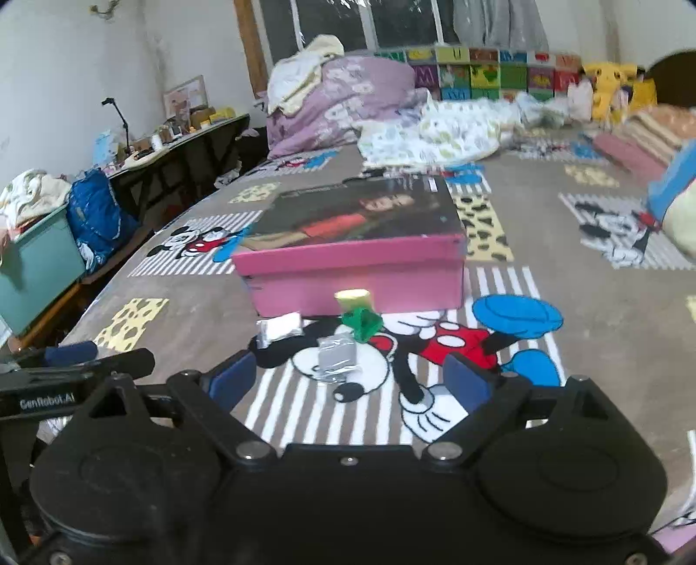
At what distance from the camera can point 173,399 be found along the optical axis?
7.7 cm

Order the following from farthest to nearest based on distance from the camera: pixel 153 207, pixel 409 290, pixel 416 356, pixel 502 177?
pixel 153 207
pixel 502 177
pixel 409 290
pixel 416 356

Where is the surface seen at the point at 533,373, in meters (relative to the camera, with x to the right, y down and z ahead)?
(0.201, 0.102, 0.303)

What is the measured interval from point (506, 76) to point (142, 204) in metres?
2.081

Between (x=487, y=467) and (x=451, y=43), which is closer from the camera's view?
(x=487, y=467)

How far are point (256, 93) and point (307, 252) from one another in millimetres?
1925

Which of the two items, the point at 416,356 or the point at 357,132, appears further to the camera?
the point at 357,132

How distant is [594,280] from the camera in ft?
1.278

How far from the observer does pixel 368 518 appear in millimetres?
40

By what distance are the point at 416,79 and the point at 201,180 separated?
1.670 meters

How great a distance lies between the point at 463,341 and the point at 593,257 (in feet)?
1.003

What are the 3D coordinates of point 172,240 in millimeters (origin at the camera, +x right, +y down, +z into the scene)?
(-491, -112, 800)

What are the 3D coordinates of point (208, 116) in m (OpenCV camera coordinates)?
(-0.963, -1.114, 1.848)

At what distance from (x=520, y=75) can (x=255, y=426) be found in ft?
6.628

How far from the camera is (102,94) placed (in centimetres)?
131.1

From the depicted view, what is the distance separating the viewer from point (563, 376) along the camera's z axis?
28.8 cm

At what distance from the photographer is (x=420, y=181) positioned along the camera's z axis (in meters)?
0.489

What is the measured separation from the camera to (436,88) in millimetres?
1583

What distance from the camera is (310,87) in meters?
1.277

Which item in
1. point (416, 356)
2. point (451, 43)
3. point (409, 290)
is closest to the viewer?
point (416, 356)

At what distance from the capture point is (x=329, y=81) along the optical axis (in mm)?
1284

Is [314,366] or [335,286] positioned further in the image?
[335,286]

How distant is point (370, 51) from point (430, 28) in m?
0.386
